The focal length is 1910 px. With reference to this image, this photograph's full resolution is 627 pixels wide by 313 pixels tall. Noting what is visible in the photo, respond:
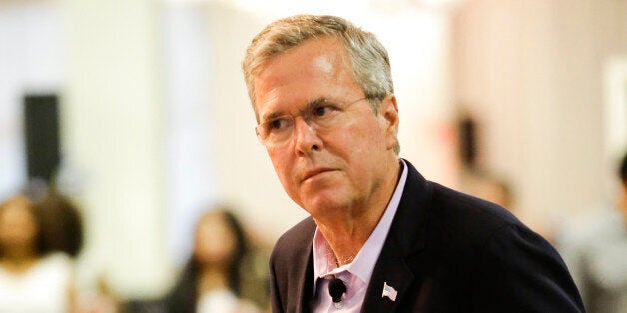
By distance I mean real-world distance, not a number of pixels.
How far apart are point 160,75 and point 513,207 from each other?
4.40 m

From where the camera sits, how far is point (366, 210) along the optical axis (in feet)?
11.3

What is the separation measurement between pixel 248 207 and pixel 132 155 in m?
1.03

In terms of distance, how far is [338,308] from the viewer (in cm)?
353

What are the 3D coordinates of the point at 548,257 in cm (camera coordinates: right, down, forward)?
(38, 16, 306)

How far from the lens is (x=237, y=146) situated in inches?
602

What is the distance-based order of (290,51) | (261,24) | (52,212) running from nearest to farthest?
(290,51)
(52,212)
(261,24)

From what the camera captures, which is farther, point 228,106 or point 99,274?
point 228,106

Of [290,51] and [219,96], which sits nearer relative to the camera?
[290,51]

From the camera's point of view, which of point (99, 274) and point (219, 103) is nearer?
point (99, 274)

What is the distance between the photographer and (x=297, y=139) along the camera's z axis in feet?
10.9

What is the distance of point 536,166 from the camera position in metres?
15.8

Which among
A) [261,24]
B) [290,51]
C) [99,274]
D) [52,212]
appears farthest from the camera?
[261,24]

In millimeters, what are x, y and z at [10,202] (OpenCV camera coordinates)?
(-1634, 250, 10297)

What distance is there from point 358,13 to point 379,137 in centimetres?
1151

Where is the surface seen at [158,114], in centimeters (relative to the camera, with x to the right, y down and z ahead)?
(-121, -33, 1490)

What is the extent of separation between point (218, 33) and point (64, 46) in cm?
121

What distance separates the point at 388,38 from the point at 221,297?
638cm

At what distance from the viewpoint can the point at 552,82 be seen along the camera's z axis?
1552 centimetres

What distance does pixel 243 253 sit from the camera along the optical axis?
10.6m

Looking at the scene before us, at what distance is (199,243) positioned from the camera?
34.8ft

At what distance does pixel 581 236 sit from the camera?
9.68 m

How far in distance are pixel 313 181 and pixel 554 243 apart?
7926 millimetres
